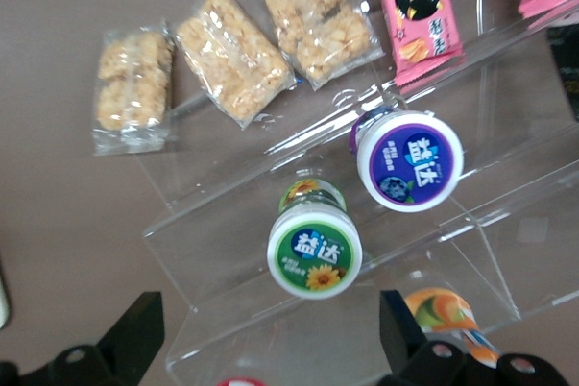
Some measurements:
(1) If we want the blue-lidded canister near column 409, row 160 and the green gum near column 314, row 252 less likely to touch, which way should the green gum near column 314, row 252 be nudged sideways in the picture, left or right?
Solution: left
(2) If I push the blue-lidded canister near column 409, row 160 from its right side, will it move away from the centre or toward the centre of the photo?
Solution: toward the centre
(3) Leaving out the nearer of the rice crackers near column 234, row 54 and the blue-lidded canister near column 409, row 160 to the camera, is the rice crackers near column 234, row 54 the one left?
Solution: yes
